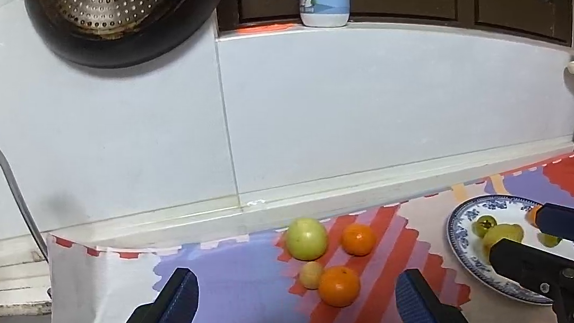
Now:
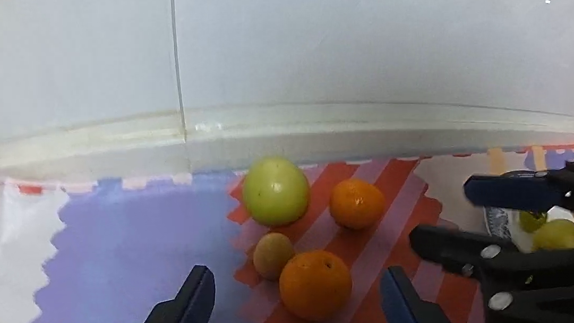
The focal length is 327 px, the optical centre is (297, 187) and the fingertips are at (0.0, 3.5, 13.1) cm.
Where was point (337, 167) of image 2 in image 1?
[344, 217]
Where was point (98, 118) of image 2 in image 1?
[176, 203]
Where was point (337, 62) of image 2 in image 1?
[335, 150]
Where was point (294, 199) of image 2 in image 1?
[319, 242]
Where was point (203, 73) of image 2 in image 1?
[249, 168]
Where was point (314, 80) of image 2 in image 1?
[323, 162]
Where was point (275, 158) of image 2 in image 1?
[304, 218]
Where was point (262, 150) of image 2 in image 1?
[292, 214]
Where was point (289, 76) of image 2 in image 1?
[306, 162]
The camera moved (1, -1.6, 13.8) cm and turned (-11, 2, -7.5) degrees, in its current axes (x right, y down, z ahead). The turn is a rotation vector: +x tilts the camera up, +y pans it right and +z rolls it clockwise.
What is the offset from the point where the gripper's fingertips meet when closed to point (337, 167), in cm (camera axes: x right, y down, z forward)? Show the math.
Match in image 1: (344, 217)
Lens distortion: small
Corrected for the turn = (344, 217) rotated by (11, -2, 7.5) degrees = (332, 159)
Shift in y = 159 - 167 = -8 px, too small to triangulate
Depth by eye ≈ 28.3 cm
Right of the camera ≈ 3.6 cm
Down from the camera ≈ -1.8 cm
Offset = (right, down, depth) - fingertips = (3.6, -1.8, 28.3) - (0.0, 3.5, 13.1) = (3.6, -5.3, 15.2) cm
Is that point where the fingertips would close? no
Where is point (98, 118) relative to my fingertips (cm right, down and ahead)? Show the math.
Match in image 1: (176, 203)
Lens distortion: too large to triangulate
Depth by eye ≈ 22.8 cm
Right of the camera ≈ -16.3 cm
Down from the camera ≈ -5.7 cm
Offset = (right, down, depth) - fingertips = (-16.3, -5.7, 22.8) - (0.0, 3.5, 13.1) = (-16.3, -9.2, 9.7) cm
Is that point where the fingertips would close? no
